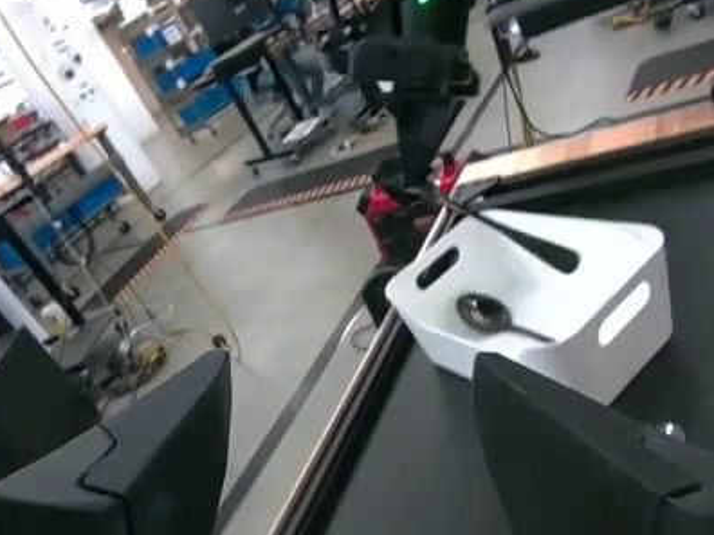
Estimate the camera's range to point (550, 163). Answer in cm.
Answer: 75.7 centimeters
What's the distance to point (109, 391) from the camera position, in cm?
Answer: 275.9 centimeters
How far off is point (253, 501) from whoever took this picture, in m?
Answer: 1.717 meters
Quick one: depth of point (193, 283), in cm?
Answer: 345.6 centimeters
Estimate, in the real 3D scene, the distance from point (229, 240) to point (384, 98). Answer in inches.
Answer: 136.2 inches
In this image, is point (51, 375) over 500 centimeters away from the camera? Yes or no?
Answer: no
